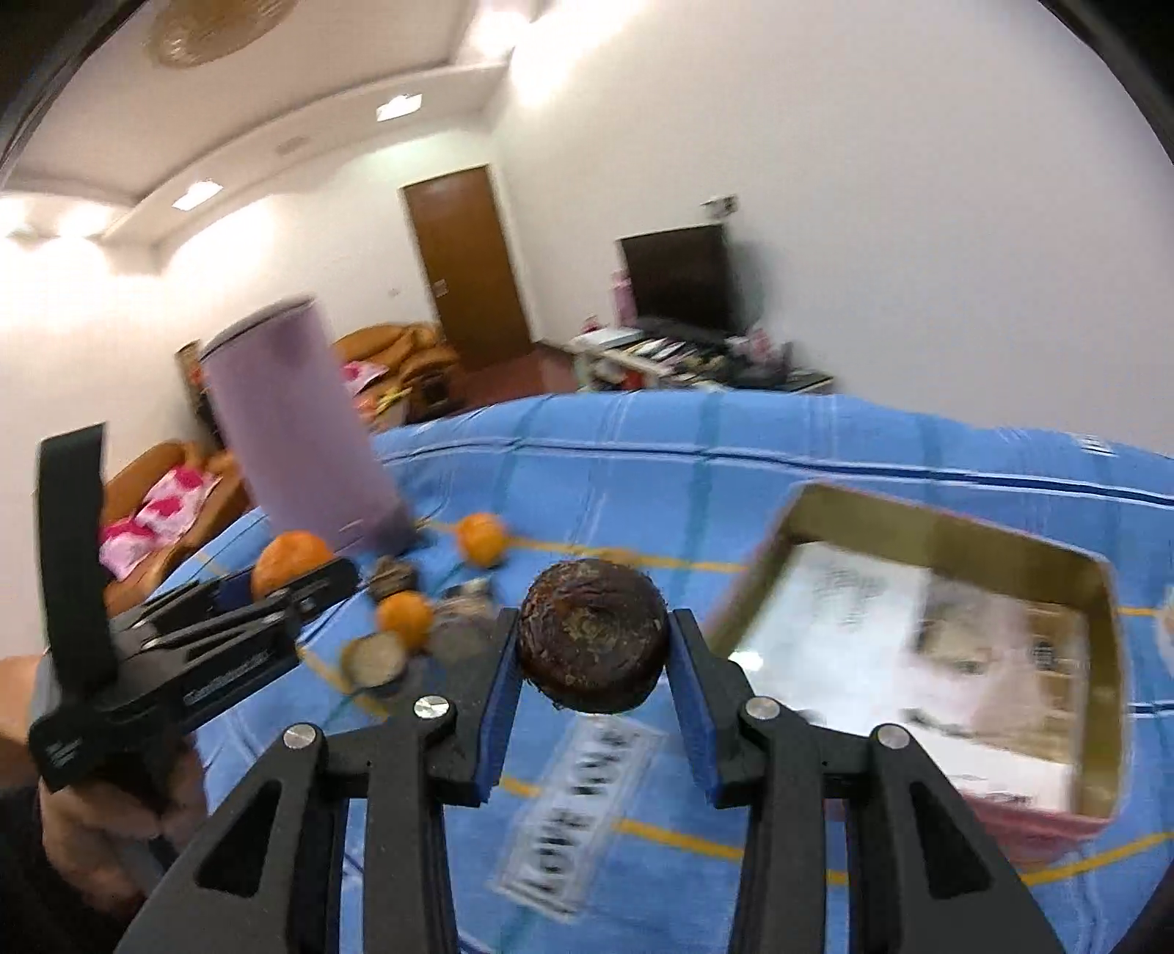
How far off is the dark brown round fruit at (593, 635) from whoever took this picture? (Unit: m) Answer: 0.10
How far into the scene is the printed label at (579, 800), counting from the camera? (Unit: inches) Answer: 6
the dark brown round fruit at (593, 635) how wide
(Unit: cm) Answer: 4
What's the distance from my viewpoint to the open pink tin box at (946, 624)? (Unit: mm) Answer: 175
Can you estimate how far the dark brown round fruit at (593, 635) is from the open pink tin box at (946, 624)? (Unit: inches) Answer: 8
